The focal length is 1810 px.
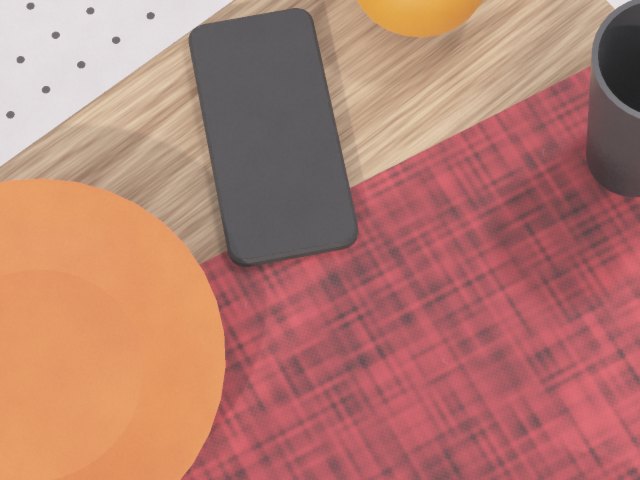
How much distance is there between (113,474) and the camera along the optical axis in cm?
89.5

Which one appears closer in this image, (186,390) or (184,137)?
(186,390)

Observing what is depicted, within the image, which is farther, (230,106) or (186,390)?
(230,106)

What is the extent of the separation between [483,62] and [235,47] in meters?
0.136

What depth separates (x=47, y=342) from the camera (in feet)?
3.042

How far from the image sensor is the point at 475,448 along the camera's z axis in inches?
35.68

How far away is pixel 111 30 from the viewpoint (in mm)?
1896

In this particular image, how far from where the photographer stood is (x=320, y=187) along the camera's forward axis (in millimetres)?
953

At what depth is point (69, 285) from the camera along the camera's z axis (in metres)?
0.939

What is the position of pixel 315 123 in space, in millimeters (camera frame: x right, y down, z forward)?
(-2, -62, 967)

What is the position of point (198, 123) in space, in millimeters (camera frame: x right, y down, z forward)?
(-66, -63, 978)

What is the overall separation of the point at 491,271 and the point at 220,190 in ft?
0.487

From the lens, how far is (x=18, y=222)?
94.1cm

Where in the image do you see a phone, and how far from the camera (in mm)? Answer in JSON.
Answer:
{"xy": [272, 138], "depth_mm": 964}

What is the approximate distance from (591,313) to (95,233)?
260 mm

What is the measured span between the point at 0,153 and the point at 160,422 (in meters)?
0.989

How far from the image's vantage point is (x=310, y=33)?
0.987 meters
